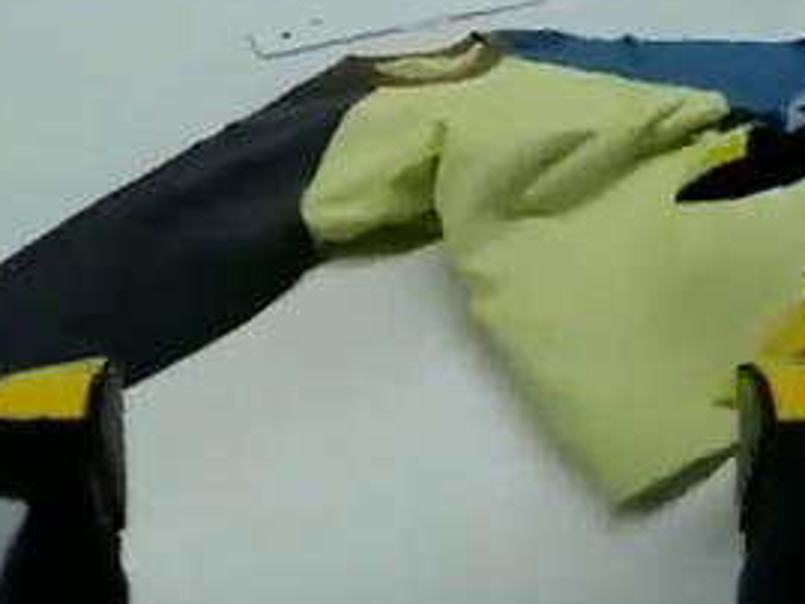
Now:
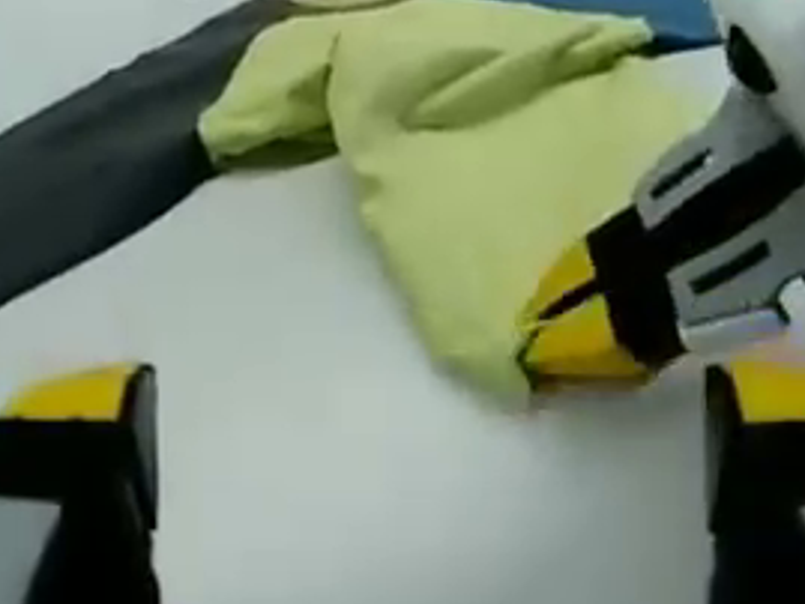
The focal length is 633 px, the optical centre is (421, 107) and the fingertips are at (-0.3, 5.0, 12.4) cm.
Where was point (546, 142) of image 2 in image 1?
[638, 225]
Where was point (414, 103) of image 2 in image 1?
[517, 189]
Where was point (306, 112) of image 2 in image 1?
[411, 198]
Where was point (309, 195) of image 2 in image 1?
[418, 287]
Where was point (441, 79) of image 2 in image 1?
[540, 162]
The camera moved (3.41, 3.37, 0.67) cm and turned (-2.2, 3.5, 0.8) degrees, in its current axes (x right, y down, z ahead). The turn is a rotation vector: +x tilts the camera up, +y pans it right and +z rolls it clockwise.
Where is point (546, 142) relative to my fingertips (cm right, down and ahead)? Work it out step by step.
Same point in image 1: (638, 225)
Lens distortion: too large to triangulate
Depth by eye ~ 34.3 cm
Right of the camera = (x - centre x) * depth / focal length = (546 - 421) * 34.3 / 633 = 6.8 cm
Down from the camera = (y - centre y) * depth / focal length = (142 - 107) * 34.3 / 633 = 1.9 cm
From the fingertips = (right, down, depth) - fingertips = (6.8, 1.9, 34.3) - (-0.3, 5.0, 12.4) = (7.1, -3.1, 21.9) cm
Would closing now pinch that exact spot? no
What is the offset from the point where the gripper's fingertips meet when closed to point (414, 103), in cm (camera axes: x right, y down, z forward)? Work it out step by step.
Same point in image 1: (517, 189)
Lens distortion: small
Corrected for the turn = (517, 189) rotated by (2.2, -3.5, -0.8) degrees = (478, 163)
Disparity in x = 478 - 414 = 64 px
Pixels from centre = 478 - 421 = 57 px
Depth = (focal length * move right - pixels from centre * move ahead) / disparity = (633 * 3.41 - 57 * 0.67) / 64 = (2158.53 - 38.19) / 64 = 2120.34 / 64 = 33.1 cm
Right of the camera = (x - centre x) * depth / focal length = (414 - 421) * 33.1 / 633 = -0.4 cm
Down from the camera = (y - centre y) * depth / focal length = (103 - 107) * 33.1 / 633 = -0.2 cm
From the fingertips = (right, down, depth) - fingertips = (-0.4, -0.2, 33.1) - (-0.3, 5.0, 12.4) = (-0.1, -5.2, 20.7) cm
Would closing now pinch that exact spot? no
